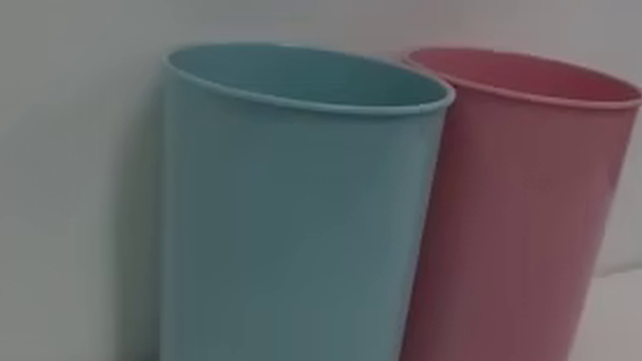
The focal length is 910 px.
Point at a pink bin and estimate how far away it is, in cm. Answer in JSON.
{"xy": [527, 174], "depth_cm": 56.2}
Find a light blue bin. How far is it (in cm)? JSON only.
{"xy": [290, 220], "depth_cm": 47.4}
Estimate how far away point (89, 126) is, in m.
0.528
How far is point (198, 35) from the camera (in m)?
0.544
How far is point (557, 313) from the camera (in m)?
0.624
